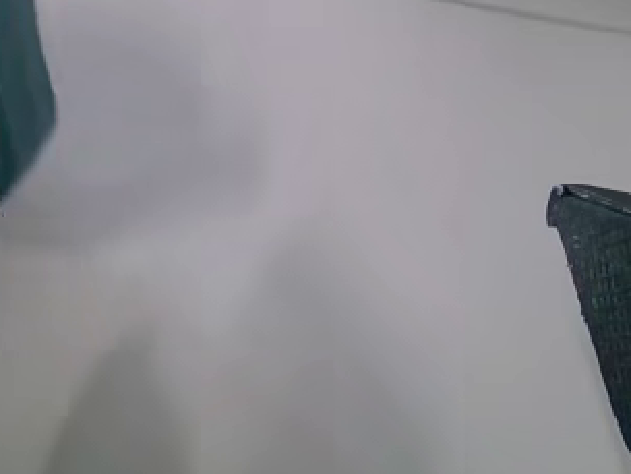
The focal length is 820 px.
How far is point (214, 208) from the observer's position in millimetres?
166

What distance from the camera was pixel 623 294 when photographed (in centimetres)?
9.3

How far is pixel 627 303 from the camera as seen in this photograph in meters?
0.092

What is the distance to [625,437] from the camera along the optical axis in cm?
9.2

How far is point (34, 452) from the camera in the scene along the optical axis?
4.70 inches

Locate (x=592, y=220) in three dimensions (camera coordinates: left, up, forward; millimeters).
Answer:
(-32, 2, 100)

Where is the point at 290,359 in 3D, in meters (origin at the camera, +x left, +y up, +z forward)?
(0.004, -0.021, 0.141)

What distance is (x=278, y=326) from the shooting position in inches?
5.76

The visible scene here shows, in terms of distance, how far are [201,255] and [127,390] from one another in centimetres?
3.4

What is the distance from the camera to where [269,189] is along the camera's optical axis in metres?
0.173

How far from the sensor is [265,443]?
129 mm

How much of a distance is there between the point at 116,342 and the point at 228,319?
2.0 cm

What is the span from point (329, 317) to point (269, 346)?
1.3 centimetres

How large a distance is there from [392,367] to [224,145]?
0.065 metres

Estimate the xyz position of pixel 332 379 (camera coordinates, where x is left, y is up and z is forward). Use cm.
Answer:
(-0.2, -2.4, 14.0)

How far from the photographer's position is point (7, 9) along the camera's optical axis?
0.121m
